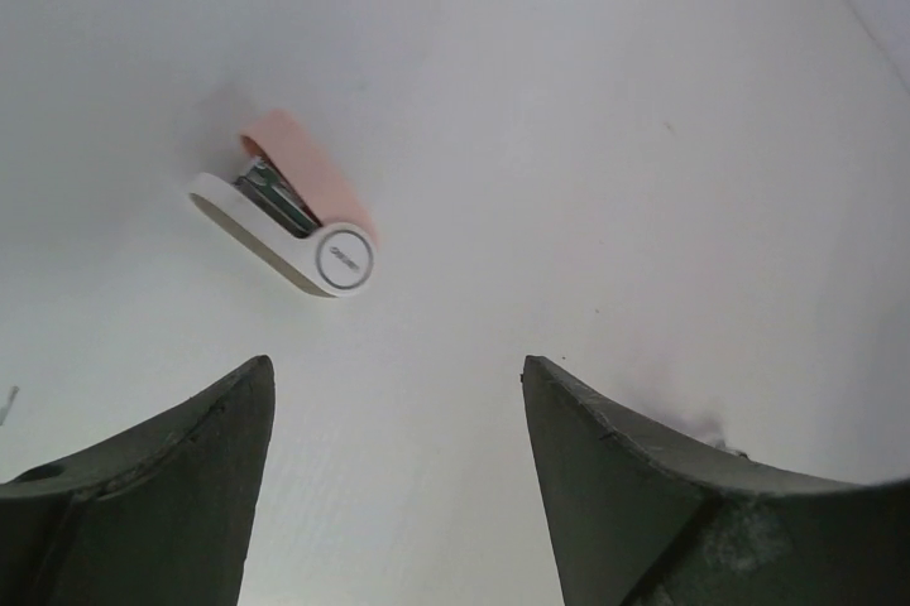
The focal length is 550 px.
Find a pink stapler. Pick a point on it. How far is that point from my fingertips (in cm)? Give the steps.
Where the fingertips would meet: at (398, 371), depth ≈ 14.9 cm
Pink stapler: at (288, 207), depth ≈ 18.7 cm
Ahead = object depth - fingertip depth = 18.7 - 14.9 = 3.8 cm
Right of the fingertips ≈ -3.8 cm
Down from the fingertips ≈ -5.2 cm
Distance = sqrt(ahead^2 + right^2 + down^2) = sqrt(3.8^2 + (-3.8)^2 + (-5.2)^2) = 7.5 cm
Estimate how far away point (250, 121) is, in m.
0.198
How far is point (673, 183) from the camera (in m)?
0.304
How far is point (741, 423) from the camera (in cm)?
34.7
